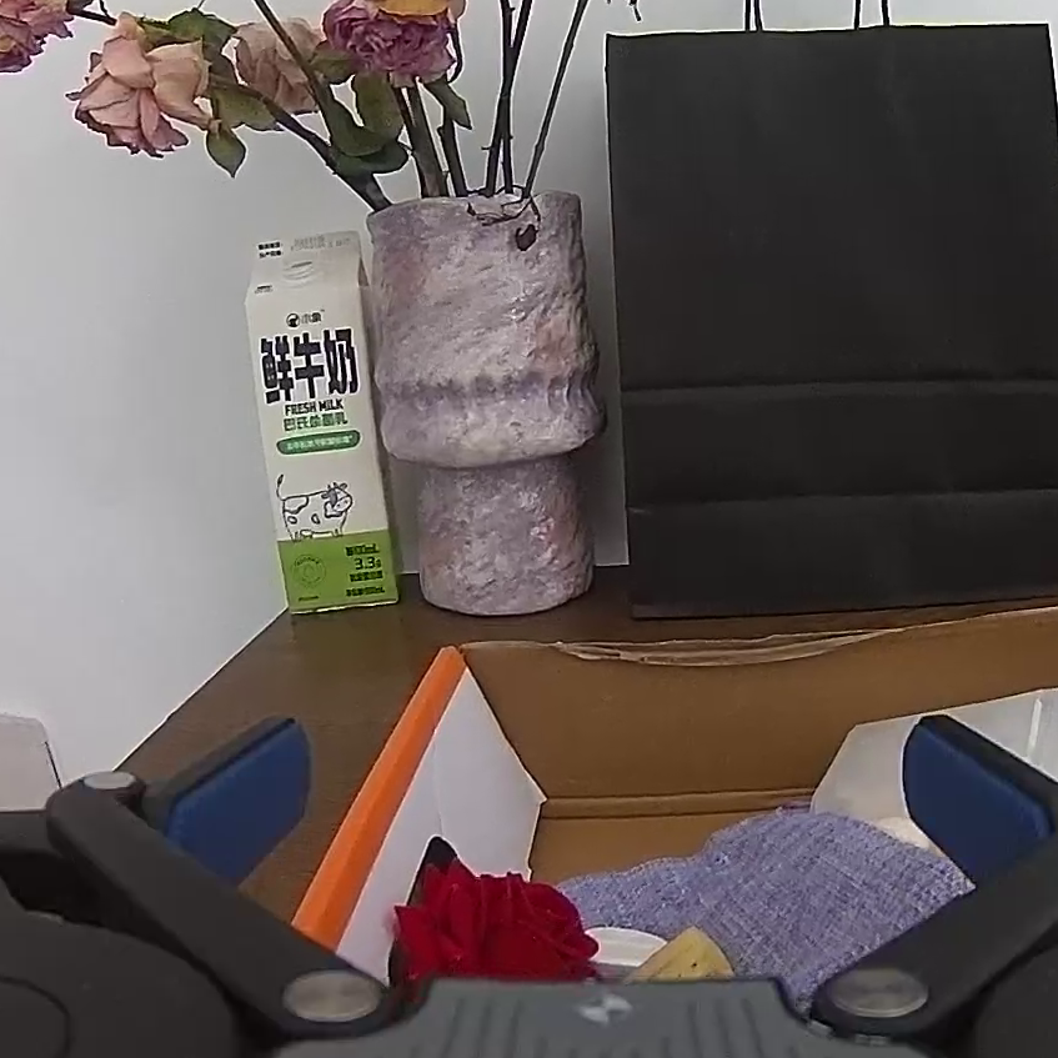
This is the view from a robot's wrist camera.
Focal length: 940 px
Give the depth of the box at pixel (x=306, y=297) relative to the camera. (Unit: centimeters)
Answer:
I'd say 53.2 centimeters.
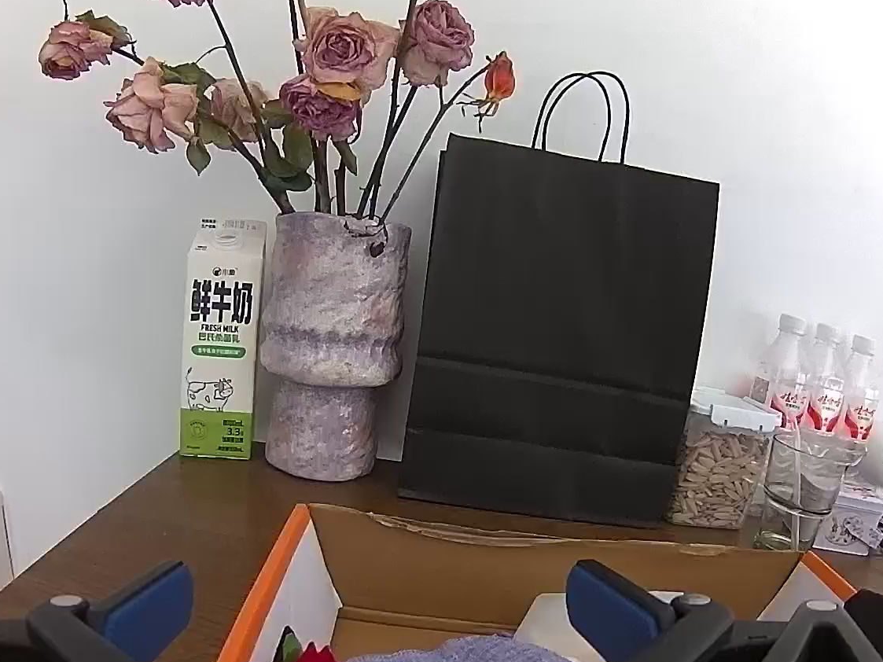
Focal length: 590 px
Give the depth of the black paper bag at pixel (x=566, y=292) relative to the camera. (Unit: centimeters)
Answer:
I'd say 48.5 centimeters.
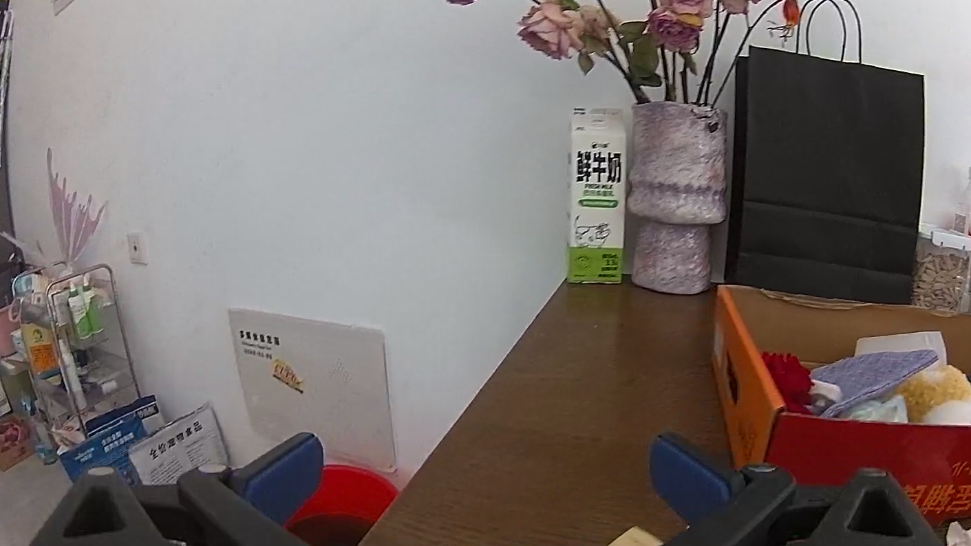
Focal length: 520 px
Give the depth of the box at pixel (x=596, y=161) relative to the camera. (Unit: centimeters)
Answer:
I'd say 63.3 centimeters.
